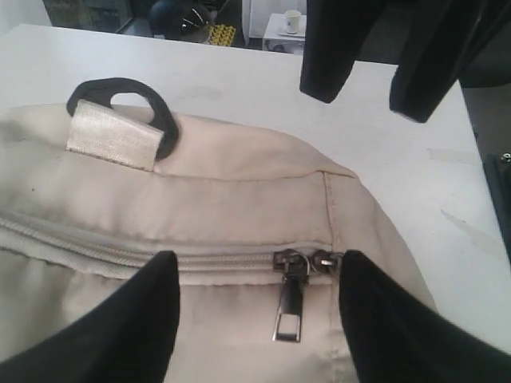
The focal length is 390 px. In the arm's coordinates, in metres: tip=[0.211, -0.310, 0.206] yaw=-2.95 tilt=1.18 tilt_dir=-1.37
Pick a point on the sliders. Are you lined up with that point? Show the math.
Sliders: at (291, 262)
Spot straight below the gripper: (262, 337)
Error right in the picture ≈ 0.011 m
Error up in the picture ≈ 0.022 m
Picture right, in the arm's axes = (cos(yaw), sin(yaw)) = (cos(-2.95), sin(-2.95)) = (-0.982, -0.190)
Picture up, in the arm's axes = (-sin(yaw), cos(yaw)) = (0.190, -0.982)
Move = error right × picture right + error up × picture up = 0.011 × (-0.982, -0.190) + 0.022 × (0.190, -0.982) = (-0.007, -0.024) m
Target = tip + move = (0.211, -0.310) + (-0.007, -0.024) = (0.204, -0.334) m
Distance to move = √((-0.007)² + (-0.024)²) = 0.025 m
Lined up (within 0.02 m)? 0.025 ≥ 0.02, so no
